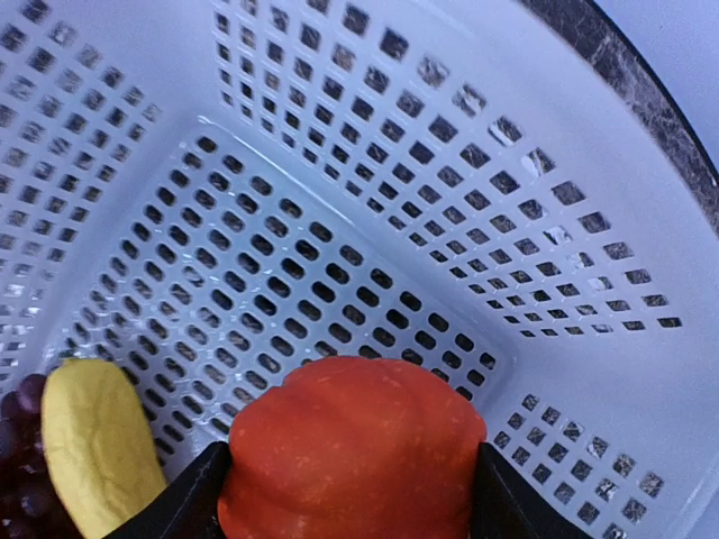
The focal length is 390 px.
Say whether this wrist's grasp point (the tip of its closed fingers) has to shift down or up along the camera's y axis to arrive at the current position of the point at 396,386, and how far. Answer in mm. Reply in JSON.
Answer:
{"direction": "up", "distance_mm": 24}

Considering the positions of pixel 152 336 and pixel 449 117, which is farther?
pixel 152 336

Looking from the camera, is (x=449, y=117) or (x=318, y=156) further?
(x=318, y=156)

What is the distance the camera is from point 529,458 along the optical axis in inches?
5.19

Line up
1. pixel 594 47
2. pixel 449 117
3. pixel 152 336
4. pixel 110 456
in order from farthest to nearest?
pixel 594 47 > pixel 152 336 > pixel 110 456 > pixel 449 117

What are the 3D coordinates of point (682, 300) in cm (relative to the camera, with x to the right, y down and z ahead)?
(8.8, 0.8, 7.5)

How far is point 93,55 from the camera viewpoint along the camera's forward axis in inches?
3.76

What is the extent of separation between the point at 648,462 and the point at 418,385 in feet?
0.29

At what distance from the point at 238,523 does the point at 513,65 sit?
0.376 ft

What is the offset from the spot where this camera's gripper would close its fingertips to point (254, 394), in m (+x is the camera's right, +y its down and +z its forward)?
(-0.041, 0.002, 0.063)

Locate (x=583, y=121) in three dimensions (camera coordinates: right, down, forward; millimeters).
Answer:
(47, -30, 64)

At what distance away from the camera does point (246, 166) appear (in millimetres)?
155

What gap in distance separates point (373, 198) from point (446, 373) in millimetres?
84

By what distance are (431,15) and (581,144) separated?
0.04 m

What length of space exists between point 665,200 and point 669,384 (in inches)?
2.66

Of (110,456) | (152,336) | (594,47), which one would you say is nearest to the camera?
(110,456)

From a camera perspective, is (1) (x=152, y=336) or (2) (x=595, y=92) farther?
(1) (x=152, y=336)

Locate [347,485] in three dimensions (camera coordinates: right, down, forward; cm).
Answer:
(0.0, 4.4, 7.0)

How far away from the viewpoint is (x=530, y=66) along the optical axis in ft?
0.20

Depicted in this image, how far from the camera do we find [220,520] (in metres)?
0.08

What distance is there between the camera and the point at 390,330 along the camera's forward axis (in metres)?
0.16

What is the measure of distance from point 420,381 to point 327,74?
8.5cm

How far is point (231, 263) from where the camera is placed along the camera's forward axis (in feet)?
0.51

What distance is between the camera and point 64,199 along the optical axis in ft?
0.40

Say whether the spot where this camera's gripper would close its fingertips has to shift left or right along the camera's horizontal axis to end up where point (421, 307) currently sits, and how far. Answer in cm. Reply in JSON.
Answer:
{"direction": "right", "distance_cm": 3.1}

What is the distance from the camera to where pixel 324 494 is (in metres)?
0.07

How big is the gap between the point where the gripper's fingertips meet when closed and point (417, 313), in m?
0.08
